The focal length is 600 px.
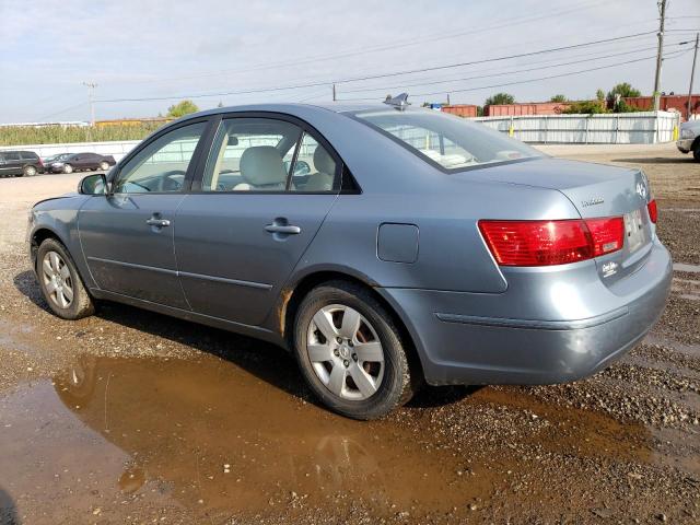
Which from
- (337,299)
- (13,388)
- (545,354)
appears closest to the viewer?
(545,354)

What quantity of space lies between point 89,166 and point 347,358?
37082 mm

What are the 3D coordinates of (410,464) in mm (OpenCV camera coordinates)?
(279, 927, 2768)

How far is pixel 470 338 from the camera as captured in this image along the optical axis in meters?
2.67

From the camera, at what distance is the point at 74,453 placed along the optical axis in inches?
118

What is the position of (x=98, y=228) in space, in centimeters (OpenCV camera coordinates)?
(-183, -25, 439)

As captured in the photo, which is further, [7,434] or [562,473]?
[7,434]

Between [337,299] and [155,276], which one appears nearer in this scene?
[337,299]

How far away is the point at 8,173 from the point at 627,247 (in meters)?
35.5

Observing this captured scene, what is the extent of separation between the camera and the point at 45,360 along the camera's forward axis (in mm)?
4281

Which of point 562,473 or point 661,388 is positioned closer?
point 562,473

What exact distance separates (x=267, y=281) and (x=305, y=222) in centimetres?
44

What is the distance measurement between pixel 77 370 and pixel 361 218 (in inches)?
95.8

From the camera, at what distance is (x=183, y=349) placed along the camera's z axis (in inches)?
171

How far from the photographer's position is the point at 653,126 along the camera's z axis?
37.4 m

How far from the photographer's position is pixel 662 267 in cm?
312

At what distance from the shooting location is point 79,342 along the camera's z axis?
4598 millimetres

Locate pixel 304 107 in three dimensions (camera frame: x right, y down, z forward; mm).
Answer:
(-261, -891, 3471)

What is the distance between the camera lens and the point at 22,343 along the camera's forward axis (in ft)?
15.2

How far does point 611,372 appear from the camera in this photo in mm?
3594

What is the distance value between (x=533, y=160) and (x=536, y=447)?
1.57 metres

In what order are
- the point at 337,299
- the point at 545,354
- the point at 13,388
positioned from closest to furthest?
the point at 545,354
the point at 337,299
the point at 13,388

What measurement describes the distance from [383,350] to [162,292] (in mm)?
1805
